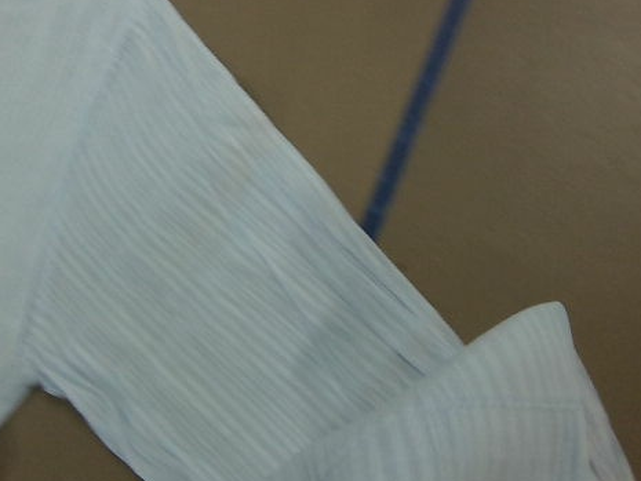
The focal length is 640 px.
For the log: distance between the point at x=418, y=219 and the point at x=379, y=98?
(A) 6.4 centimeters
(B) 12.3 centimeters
A

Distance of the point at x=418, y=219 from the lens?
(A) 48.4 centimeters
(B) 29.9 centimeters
B

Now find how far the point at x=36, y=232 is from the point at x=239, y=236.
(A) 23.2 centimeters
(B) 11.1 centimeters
B

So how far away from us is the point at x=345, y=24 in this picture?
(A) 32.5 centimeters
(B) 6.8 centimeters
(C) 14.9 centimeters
A

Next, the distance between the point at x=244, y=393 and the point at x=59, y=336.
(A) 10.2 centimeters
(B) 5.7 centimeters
A

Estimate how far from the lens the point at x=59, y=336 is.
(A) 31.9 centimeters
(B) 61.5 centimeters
A

